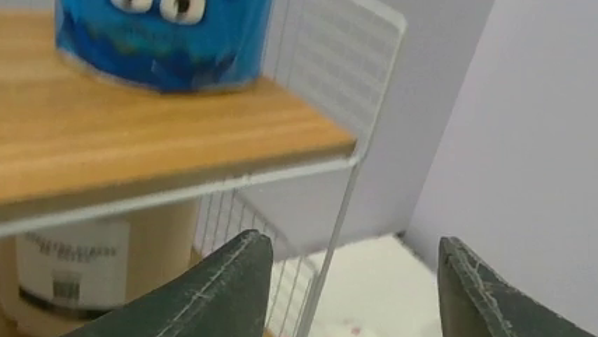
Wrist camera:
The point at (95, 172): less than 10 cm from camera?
No.
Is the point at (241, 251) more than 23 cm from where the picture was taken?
No.
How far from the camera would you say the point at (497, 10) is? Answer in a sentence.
It's about 84 cm away.
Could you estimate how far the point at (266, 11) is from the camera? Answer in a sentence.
I'd say 34 cm.
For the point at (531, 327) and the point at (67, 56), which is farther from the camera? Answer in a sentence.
The point at (67, 56), it's more distant.
